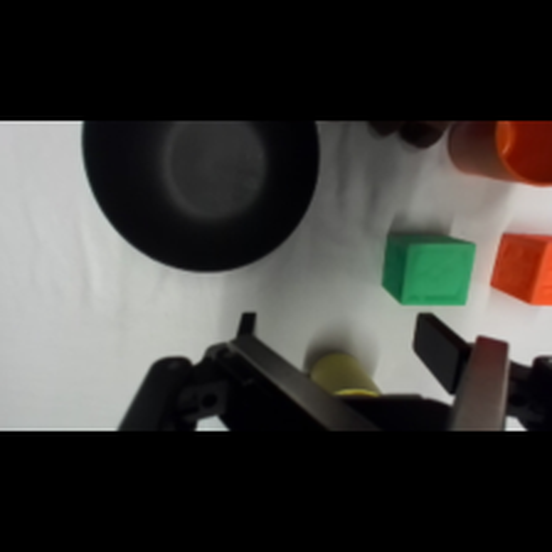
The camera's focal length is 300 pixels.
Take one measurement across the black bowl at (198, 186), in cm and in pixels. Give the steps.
Real span ~ 16.9 cm
Edge pixels: (94, 195), (311, 195)
Span in pixels = 311 - 94 = 217 px
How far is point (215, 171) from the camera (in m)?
0.282
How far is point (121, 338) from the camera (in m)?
0.334
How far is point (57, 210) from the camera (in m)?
0.296
